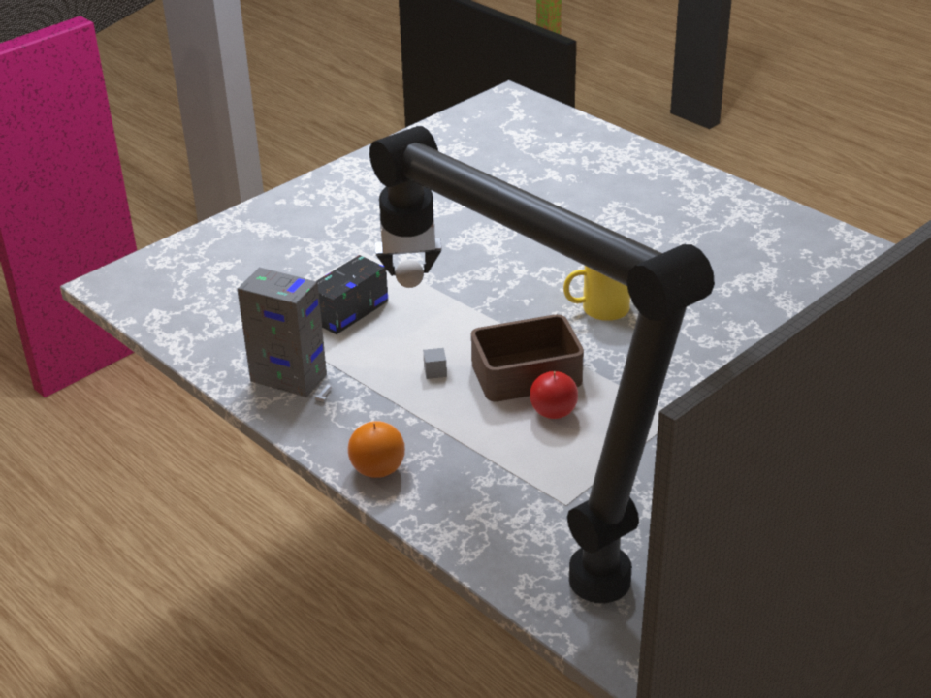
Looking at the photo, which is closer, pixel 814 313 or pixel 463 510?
pixel 814 313

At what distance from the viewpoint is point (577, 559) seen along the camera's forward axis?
5.858 feet

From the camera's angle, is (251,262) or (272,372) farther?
(251,262)

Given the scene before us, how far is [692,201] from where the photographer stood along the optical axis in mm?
2570

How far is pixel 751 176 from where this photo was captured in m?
4.459

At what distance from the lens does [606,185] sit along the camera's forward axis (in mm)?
2623

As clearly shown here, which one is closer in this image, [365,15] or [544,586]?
[544,586]

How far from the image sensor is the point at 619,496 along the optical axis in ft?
5.458

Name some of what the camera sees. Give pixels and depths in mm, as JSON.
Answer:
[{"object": "bin", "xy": [524, 355], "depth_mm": 2192}, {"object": "cube", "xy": [434, 363], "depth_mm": 2137}]

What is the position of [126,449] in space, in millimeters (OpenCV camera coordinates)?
(-842, 249, 3442)

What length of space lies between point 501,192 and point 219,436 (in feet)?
6.647

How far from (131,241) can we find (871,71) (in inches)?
112.72

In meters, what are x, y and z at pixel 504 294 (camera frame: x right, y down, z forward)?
(0.066, -0.092, 2.338)

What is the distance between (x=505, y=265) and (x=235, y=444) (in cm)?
128.0

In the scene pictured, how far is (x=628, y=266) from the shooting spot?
1450 millimetres

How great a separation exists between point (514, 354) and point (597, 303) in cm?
17.2

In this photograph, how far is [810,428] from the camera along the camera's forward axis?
1574 mm

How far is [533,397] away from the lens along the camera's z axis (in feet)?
6.705
